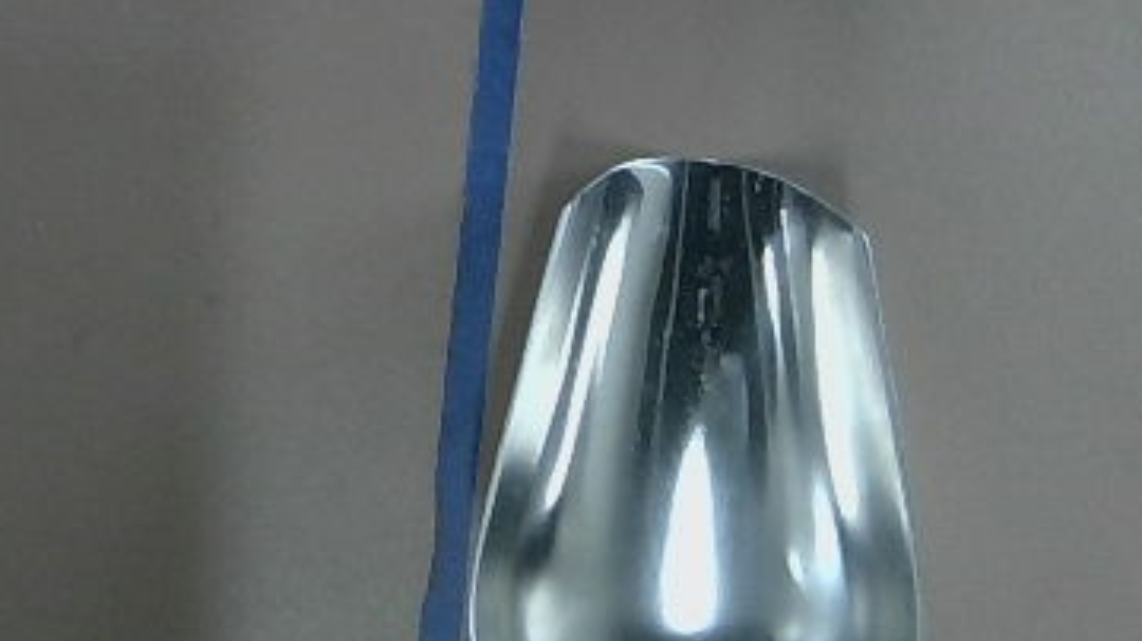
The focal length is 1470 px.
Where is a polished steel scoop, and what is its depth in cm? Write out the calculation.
Pixel: (699, 537)
Endpoints: (480, 520), (912, 520)
Size in the image = 912 - 480 = 432 px
Actual size ~ 9.9 cm
Depth = focal length * actual size / size in the image = 1470 * 9.9 / 432 = 33.7 cm
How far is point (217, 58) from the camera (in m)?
0.348
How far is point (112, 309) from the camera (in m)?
0.348
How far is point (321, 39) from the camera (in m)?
0.348
